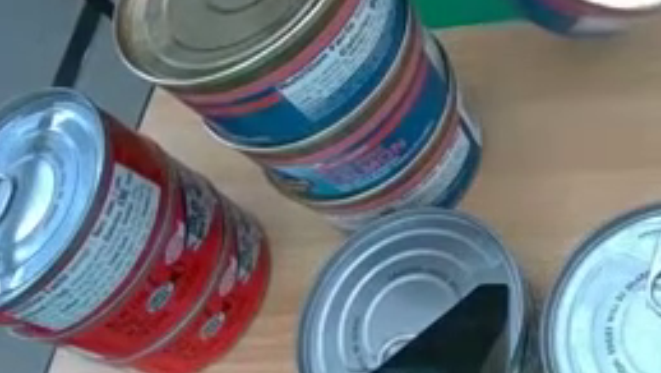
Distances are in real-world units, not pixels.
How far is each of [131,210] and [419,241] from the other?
0.324 feet

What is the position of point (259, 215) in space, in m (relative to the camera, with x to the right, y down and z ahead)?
(-0.029, 0.013, 0.386)

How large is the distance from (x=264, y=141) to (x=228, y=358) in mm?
117

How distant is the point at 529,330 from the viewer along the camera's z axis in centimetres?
27.7

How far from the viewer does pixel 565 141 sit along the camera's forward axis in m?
0.33

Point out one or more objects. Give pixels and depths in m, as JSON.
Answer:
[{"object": "stacked tins", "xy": [299, 37], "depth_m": 0.249}]

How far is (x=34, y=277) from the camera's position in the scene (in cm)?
29.5

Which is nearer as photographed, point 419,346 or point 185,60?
point 419,346

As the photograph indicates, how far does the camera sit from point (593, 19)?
0.28 m

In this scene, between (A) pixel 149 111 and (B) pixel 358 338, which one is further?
(A) pixel 149 111

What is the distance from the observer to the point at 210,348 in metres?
0.35

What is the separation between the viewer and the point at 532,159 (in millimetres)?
329

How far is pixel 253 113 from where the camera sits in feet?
0.88

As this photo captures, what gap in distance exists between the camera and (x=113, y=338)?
32.7 centimetres

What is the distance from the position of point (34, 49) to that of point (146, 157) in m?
2.06

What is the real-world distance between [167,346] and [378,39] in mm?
150

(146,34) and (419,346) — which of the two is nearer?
(419,346)

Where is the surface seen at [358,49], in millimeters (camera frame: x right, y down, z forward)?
(10, -42, 261)
